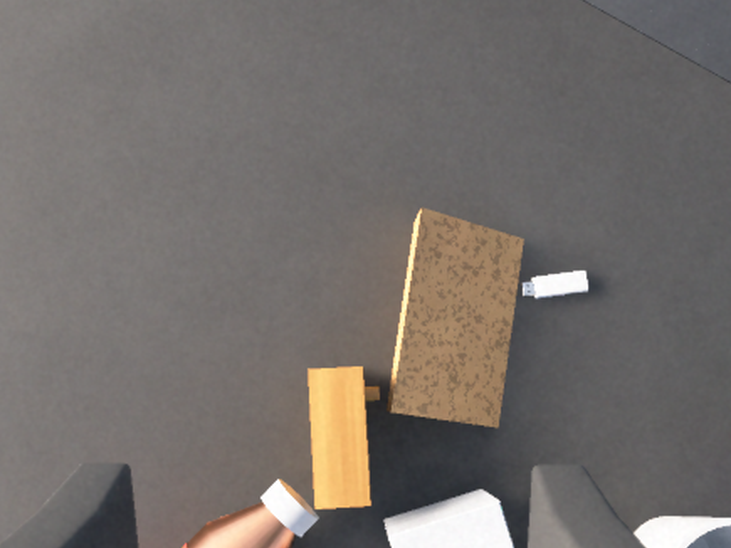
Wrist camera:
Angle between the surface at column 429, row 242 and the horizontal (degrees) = 32
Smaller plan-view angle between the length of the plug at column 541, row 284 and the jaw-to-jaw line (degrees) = 8
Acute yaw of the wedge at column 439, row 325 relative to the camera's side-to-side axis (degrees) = 81
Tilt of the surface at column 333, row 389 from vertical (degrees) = 90
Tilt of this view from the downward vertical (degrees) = 8
